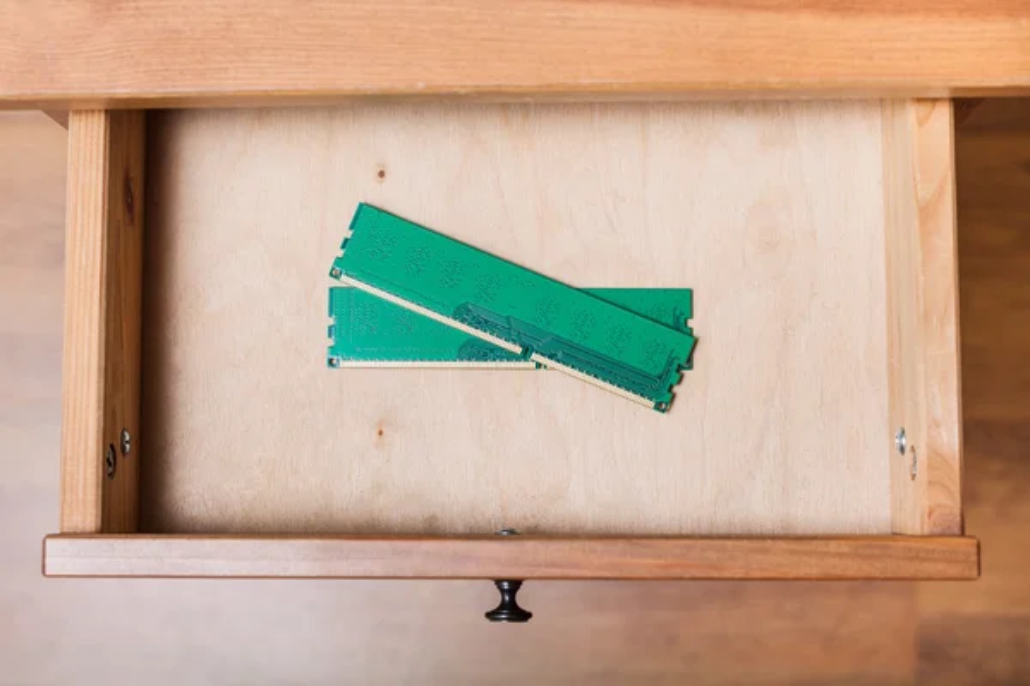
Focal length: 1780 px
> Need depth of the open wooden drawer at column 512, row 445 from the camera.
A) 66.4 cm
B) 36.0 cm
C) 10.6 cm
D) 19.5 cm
A)
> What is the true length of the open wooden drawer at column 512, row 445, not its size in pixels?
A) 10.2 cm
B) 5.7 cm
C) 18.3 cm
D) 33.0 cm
D)
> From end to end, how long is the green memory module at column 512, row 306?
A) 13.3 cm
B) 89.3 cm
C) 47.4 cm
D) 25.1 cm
A)
